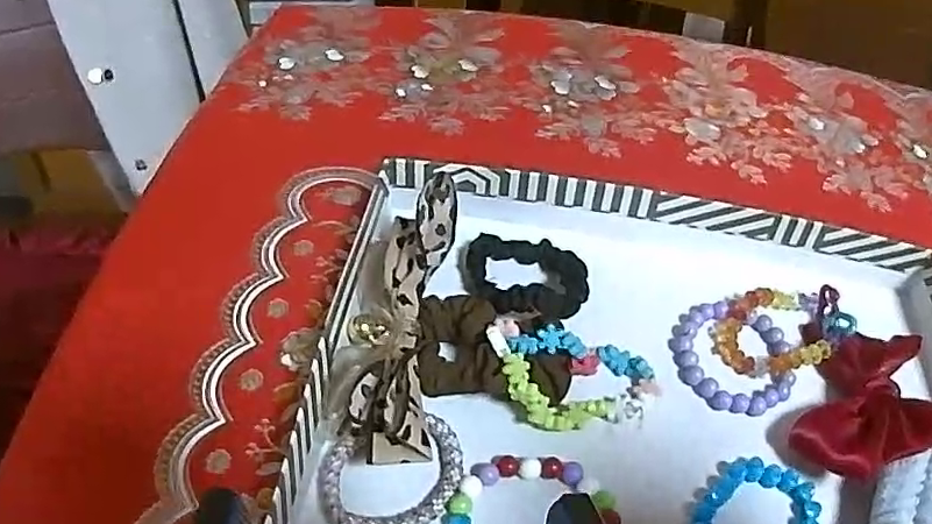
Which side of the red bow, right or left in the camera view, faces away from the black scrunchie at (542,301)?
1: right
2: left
1: right
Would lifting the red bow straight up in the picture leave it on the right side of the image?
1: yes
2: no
1: yes
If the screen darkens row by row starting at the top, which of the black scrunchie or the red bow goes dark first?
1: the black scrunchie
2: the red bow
1: the black scrunchie
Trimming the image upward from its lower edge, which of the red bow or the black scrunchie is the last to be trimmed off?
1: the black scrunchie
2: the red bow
1: the black scrunchie
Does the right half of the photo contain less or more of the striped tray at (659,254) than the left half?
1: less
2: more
2: more
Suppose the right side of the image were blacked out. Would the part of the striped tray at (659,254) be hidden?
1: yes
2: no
1: yes
